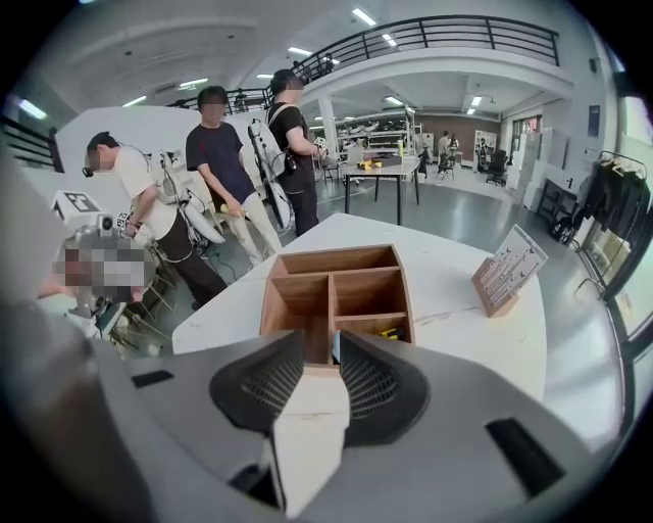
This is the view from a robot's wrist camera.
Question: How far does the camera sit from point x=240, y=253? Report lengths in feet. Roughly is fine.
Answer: 7 ft.

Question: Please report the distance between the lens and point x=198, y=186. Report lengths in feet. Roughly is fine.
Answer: 8 ft.

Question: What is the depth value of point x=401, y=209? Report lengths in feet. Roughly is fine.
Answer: 4 ft.

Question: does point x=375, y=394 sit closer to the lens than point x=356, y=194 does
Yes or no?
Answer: Yes.

